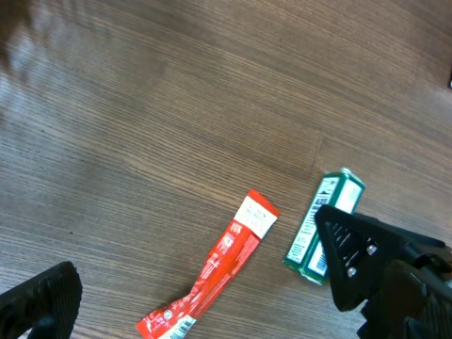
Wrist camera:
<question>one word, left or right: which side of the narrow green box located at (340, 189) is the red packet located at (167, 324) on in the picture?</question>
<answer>left</answer>
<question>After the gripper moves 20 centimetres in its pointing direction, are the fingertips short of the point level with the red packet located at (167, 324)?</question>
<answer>no</answer>
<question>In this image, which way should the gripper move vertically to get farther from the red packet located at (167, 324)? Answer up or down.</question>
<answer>up</answer>
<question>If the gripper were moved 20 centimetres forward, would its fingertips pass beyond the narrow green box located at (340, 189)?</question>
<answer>yes</answer>
